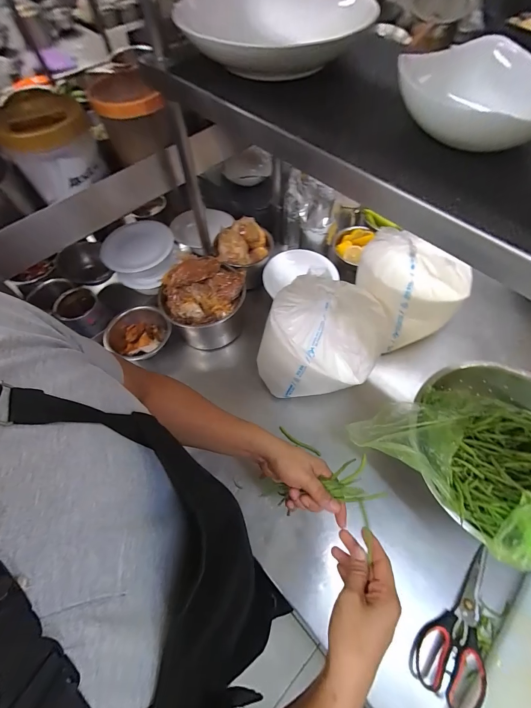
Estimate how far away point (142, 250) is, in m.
0.805
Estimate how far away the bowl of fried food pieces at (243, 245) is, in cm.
77.7
